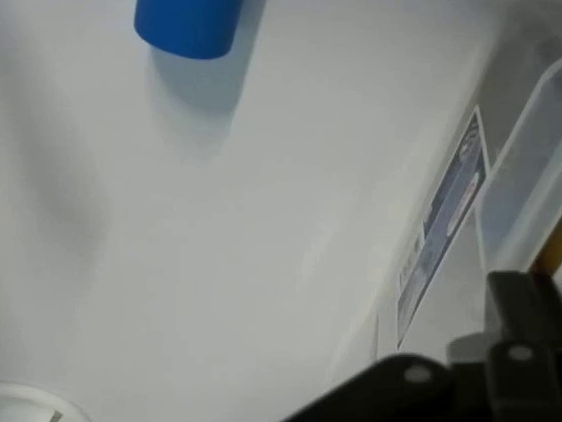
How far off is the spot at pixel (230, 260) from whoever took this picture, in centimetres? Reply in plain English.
The spot at pixel (230, 260) lies at roughly 31.9 centimetres from the camera.

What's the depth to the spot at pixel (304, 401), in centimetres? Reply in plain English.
The spot at pixel (304, 401) is at a depth of 37.8 centimetres.

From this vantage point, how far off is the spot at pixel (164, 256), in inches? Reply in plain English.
The z-distance from the camera to the spot at pixel (164, 256) is 12.5 inches.

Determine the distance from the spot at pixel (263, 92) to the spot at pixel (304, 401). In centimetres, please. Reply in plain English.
The 3D distance between the spot at pixel (263, 92) and the spot at pixel (304, 401) comes to 17.8 centimetres.

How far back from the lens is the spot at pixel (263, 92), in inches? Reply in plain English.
The camera is separated from the spot at pixel (263, 92) by 10.6 inches.

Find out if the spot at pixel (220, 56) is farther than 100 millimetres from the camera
Yep.

